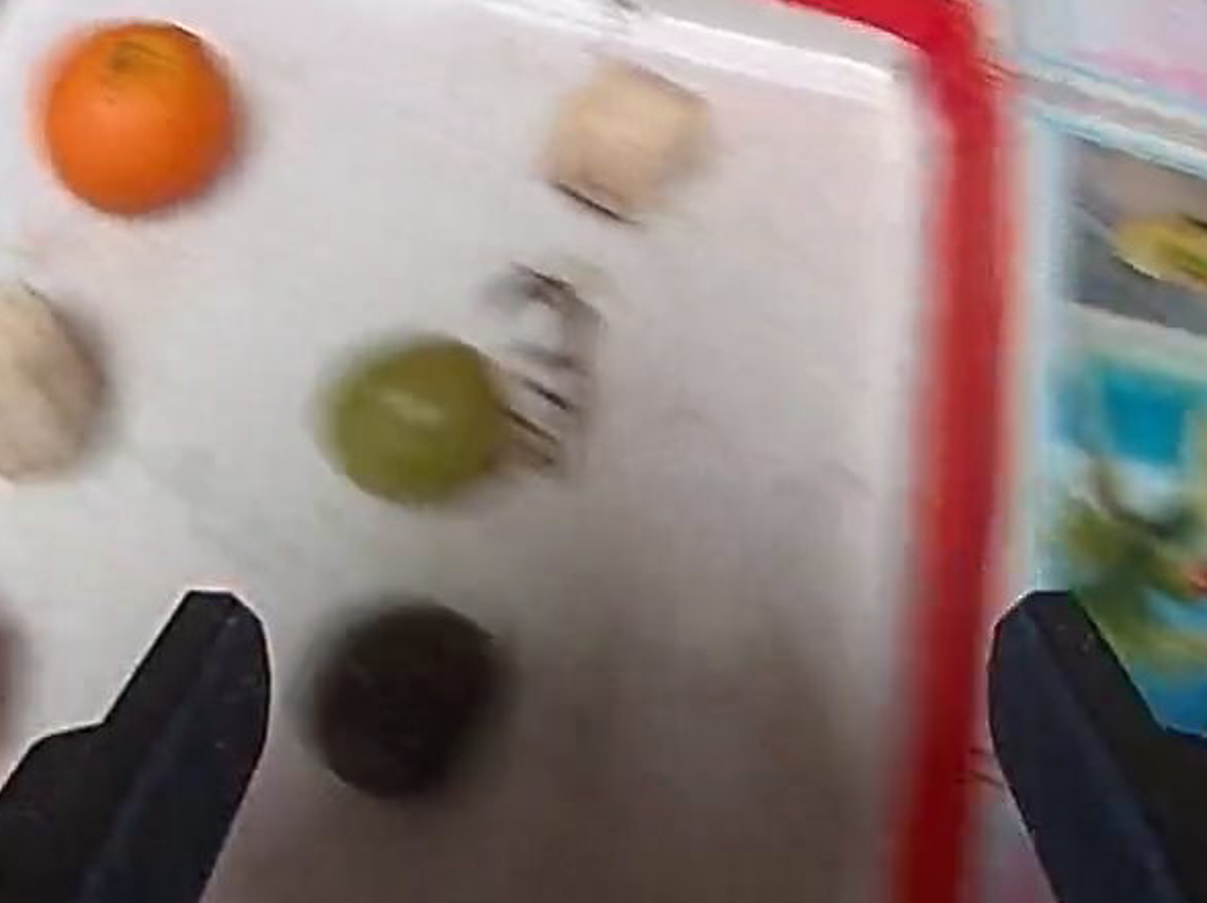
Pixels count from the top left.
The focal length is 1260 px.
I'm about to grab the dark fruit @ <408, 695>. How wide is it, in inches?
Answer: around 0.9 inches
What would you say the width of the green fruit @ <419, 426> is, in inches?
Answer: around 1.0 inches
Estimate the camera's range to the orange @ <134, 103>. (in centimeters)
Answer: around 19.2 centimeters
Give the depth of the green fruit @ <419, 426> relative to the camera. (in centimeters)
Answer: around 17.5 centimeters
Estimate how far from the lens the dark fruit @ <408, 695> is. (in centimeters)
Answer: around 15.3 centimeters
